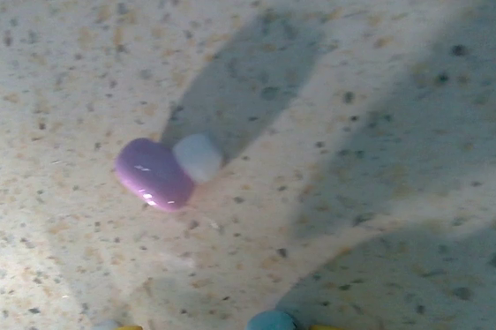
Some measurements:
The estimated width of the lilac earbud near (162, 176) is 2.1cm.
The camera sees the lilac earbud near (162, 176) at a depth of 8.2cm.
